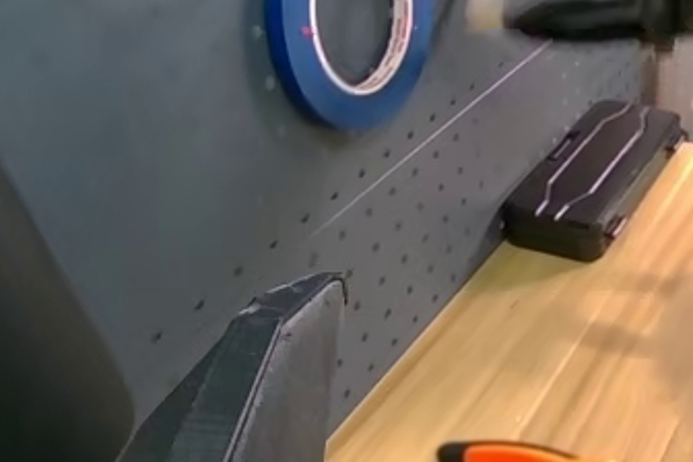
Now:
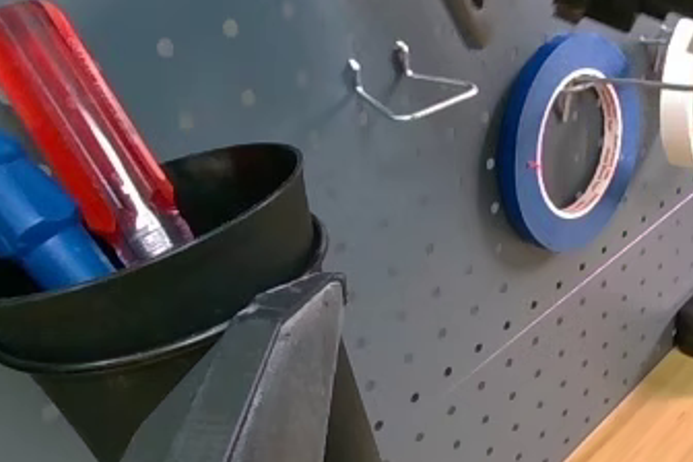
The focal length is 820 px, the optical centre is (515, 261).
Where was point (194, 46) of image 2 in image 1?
out of view
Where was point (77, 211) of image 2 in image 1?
out of view
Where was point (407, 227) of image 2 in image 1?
[158, 103]
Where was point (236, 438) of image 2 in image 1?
on the gripper
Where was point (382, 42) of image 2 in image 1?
out of view
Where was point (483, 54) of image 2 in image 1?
out of view
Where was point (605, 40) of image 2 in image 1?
out of view
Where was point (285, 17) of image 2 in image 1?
out of view
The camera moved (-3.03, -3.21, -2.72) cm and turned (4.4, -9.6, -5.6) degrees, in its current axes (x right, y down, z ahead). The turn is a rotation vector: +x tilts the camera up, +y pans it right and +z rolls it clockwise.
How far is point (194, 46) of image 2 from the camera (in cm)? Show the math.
Same point in image 1: out of view, so can't triangulate
Depth ≈ 27.0 cm
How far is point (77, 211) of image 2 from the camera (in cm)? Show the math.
Same point in image 1: out of view, so can't triangulate
Depth ≈ 21.3 cm
